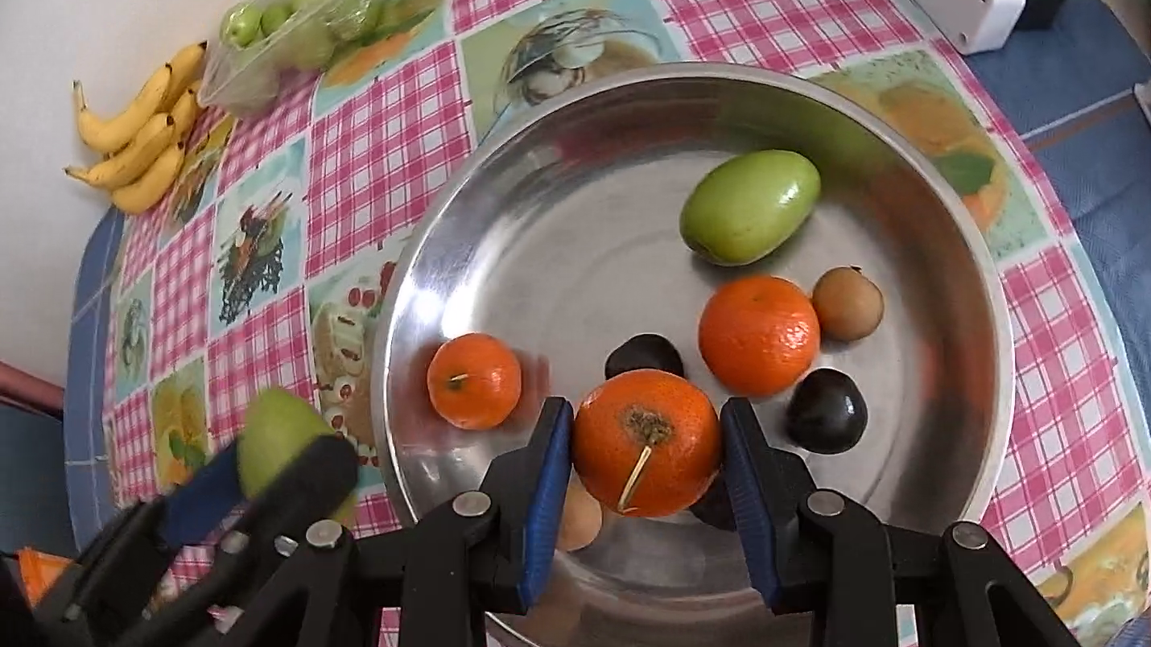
Q: Which vertical rule-of-thirds line is the small green fruit at pixel 757,199 farther from: right or left?
A. right
B. left
A: B
Q: To line the tangerine at pixel 476,380 up vertically with the orange at pixel 757,329 in the picture, must the tangerine at pixel 476,380 slide to the left?
A. yes
B. no
A: B
Q: If you stuck a marker halfway between the small green fruit at pixel 757,199 and the tangerine at pixel 476,380, which side of the marker would the tangerine at pixel 476,380 be on, left or right?
A. left
B. right
A: A
Q: Is a small leftward camera yaw a good way to centre the orange at pixel 757,329?
A. yes
B. no
A: B
